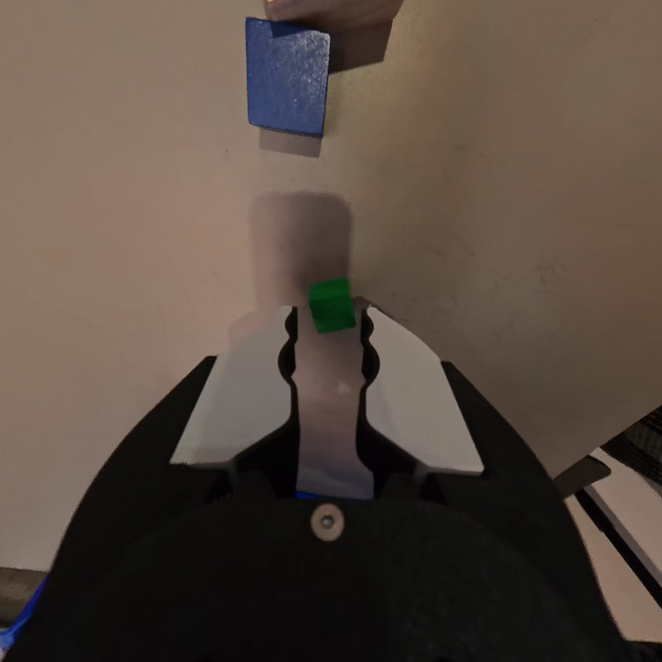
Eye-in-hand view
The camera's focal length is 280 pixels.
Camera-to-pixel <145, 446> range?
Approximately 65 millimeters.
Estimate the camera's range to pixel <343, 440>.
Roughly 225 millimeters.
how far away is pixel <467, 85> from the camera in this shot
Its depth is about 107 millimeters.
